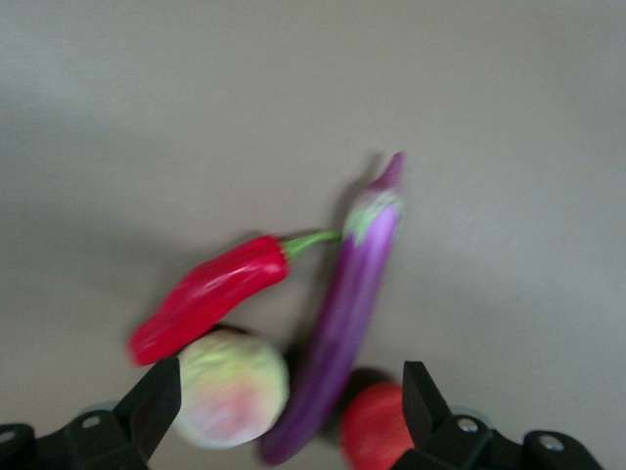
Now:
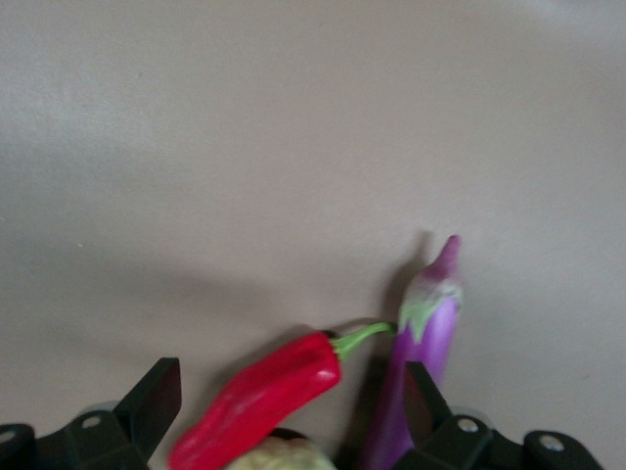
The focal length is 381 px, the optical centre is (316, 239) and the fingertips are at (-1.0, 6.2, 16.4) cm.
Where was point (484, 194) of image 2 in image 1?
[432, 120]
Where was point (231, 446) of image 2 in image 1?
[184, 330]
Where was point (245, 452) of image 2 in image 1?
[197, 337]
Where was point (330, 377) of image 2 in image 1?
[278, 271]
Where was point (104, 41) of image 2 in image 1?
out of view
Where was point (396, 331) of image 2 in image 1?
[341, 238]
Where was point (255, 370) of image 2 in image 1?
[210, 264]
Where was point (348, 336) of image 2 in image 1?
[296, 240]
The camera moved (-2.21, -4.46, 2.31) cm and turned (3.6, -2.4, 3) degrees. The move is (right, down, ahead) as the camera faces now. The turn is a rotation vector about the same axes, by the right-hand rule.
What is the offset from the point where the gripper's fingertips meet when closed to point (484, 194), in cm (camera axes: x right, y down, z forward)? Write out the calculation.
In image 1: (432, 120)
Lens distortion: small
With the camera's turn undone = (432, 120) rotated by (-3.6, 2.4, -3) degrees = (442, 138)
Parallax in y = 138 - 194 = -56 px
Pixels from centre = 138 - 239 = -101 px
Depth = (focal length * move down - pixels from centre * move ahead) / parallax = (381 * (-4.46) - (-101) * 2.31) / (-56) = (-1699.26 - (-233.31)) / (-56) = -1465.95 / (-56) = 26.2 cm
Right of the camera = (x - centre x) * depth / focal length = (484 - 316) * 26.2 / 381 = 11.6 cm
Down from the camera = (y - centre y) * depth / focal length = (194 - 239) * 26.2 / 381 = -3.1 cm
From the fingertips = (right, down, depth) - fingertips = (11.6, -3.1, 26.2) - (-1.0, 6.2, 16.4) = (12.6, -9.3, 9.8) cm
Between the fingers? no
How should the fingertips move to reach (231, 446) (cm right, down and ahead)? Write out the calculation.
In image 1: (184, 330)
Lens distortion: small
With the camera's turn undone = (184, 330) rotated by (-3.6, 2.4, -3) degrees = (205, 361)
Parallax in y = 361 - 446 = -85 px
Pixels from centre = 361 - 239 = 122 px
Depth = (focal length * move down - pixels from centre * move ahead) / parallax = (381 * (-4.46) - 122 * 2.31) / (-85) = (-1699.26 - 281.82) / (-85) = -1981.08 / (-85) = 23.3 cm
Right of the camera = (x - centre x) * depth / focal length = (231 - 316) * 23.3 / 381 = -5.2 cm
Down from the camera = (y - centre y) * depth / focal length = (446 - 239) * 23.3 / 381 = 12.7 cm
From the fingertips = (right, down, depth) - fingertips = (-5.2, 12.7, 23.3) - (-1.0, 6.2, 16.4) = (-4.2, 6.5, 6.9) cm
Between the fingers? no
